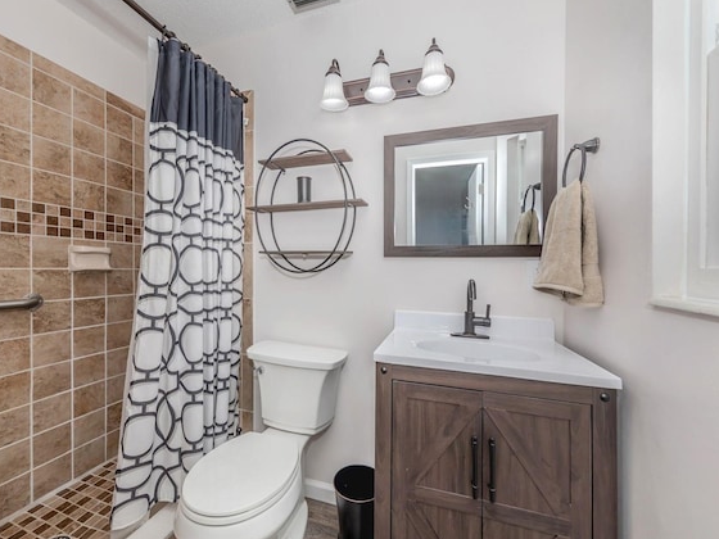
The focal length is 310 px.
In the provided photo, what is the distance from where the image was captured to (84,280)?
1671mm

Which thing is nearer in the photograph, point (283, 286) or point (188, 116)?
point (188, 116)

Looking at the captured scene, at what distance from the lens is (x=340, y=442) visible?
5.10 feet

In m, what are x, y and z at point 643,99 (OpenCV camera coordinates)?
(0.77, -0.46, 0.86)

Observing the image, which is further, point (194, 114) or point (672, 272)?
point (194, 114)

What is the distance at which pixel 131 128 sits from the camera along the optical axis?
1950mm

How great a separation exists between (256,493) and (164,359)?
658mm

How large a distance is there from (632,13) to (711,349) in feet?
3.11

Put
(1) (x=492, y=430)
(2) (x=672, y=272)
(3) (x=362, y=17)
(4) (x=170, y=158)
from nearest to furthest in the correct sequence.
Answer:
1. (2) (x=672, y=272)
2. (1) (x=492, y=430)
3. (4) (x=170, y=158)
4. (3) (x=362, y=17)

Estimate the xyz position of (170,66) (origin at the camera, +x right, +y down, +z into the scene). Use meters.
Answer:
(-0.76, -0.81, 1.30)

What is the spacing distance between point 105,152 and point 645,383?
2.58 meters

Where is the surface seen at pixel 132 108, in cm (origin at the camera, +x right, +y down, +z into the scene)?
(-137, -97, 196)

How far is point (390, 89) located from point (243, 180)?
89cm

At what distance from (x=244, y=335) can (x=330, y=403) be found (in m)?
0.64

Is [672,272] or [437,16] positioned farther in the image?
[437,16]

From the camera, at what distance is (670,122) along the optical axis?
80 centimetres

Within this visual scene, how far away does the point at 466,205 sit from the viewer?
140cm

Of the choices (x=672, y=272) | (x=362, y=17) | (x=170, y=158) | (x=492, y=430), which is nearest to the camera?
(x=672, y=272)

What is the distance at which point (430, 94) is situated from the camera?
1.44m

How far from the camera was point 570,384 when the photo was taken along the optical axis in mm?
867

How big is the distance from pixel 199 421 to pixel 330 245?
3.27 feet

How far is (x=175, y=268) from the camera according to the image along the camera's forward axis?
130 cm

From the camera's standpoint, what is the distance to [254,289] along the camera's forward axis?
5.80ft
